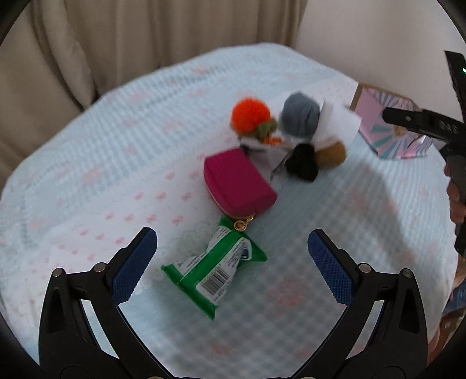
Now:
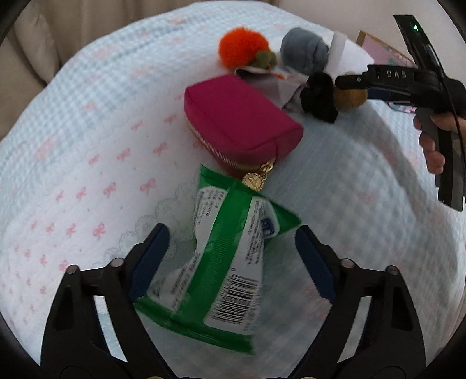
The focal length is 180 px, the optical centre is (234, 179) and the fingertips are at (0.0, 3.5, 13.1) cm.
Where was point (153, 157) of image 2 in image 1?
[181, 202]
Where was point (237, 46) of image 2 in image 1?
[245, 116]
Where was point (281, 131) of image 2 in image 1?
[260, 197]
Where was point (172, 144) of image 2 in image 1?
[194, 195]
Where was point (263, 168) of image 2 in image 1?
[246, 219]
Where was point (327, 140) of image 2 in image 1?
[302, 196]
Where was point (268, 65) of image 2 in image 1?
[268, 131]
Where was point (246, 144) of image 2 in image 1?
[234, 205]
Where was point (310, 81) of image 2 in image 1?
[294, 152]
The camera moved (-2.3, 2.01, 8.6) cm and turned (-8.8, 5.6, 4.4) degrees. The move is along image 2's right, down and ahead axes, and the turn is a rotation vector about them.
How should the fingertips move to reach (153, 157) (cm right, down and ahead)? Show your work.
In image 1: (181, 202)
Lens distortion: too large to triangulate
Depth by eye ≈ 14.4 cm
Right of the camera ≈ -7.0 cm
Down from the camera ≈ -1.9 cm
Offset = (right, down, depth) − fingertips = (-7.0, -1.9, 14.4) − (0.0, 3.5, 13.1) = (-7.0, -5.4, 1.3) cm
Between the fingers? no
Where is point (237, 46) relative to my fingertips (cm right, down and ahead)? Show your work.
In image 1: (245, 116)
Lens distortion: too large to triangulate
Depth by eye ≈ 18.7 cm
Right of the camera ≈ 0.4 cm
Down from the camera ≈ -17.2 cm
Offset = (right, down, depth) − fingertips = (0.4, -17.2, 18.7) − (0.0, 3.5, 13.1) = (0.4, -20.7, 5.6) cm
Between the fingers? no
